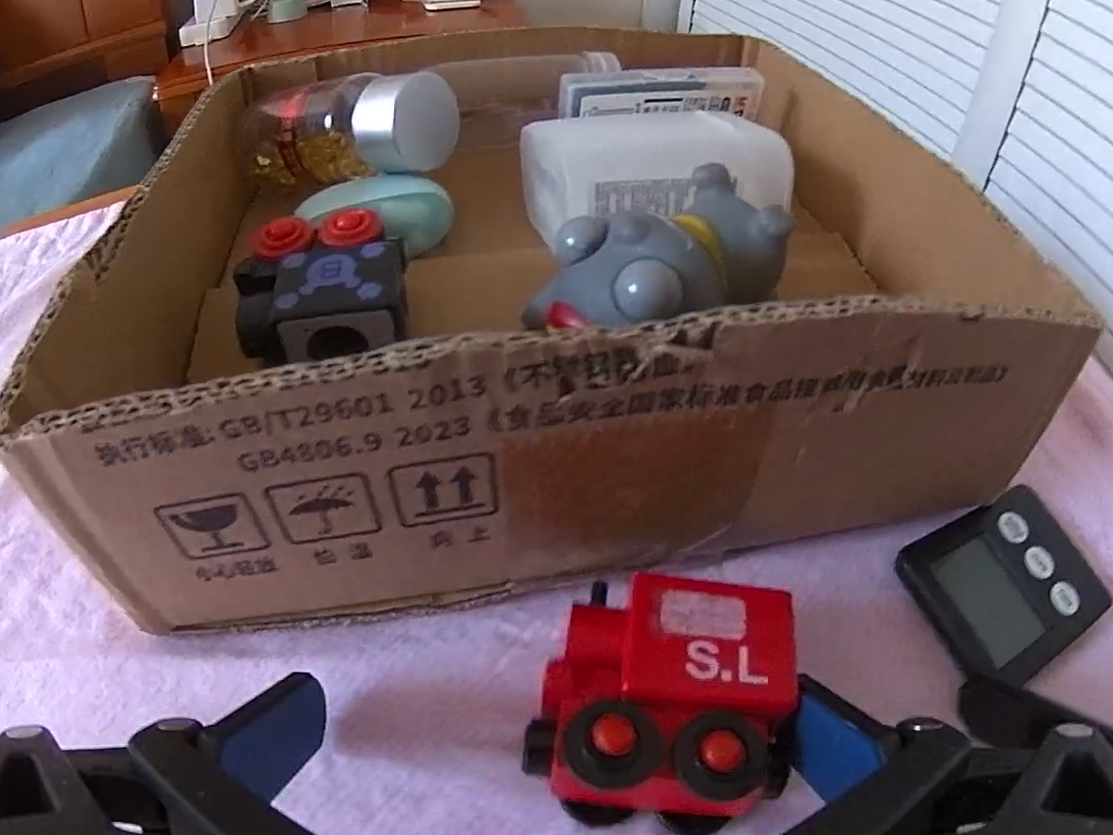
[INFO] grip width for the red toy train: 4.8 cm
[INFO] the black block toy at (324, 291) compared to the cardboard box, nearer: The cardboard box
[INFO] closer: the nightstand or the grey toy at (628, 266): The grey toy
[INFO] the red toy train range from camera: 11.6 cm
